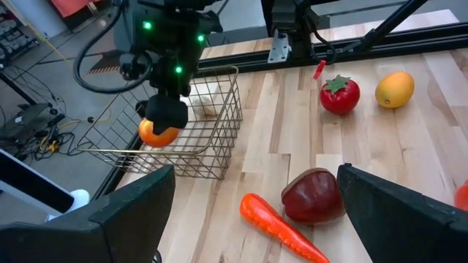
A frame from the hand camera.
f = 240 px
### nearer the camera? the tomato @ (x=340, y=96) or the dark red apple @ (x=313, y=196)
The dark red apple.

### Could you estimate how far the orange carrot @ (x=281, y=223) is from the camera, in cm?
32.8 cm.

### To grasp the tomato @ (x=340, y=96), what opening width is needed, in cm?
6.6 cm.

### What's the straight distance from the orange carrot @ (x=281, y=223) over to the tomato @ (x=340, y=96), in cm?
25.1 cm.

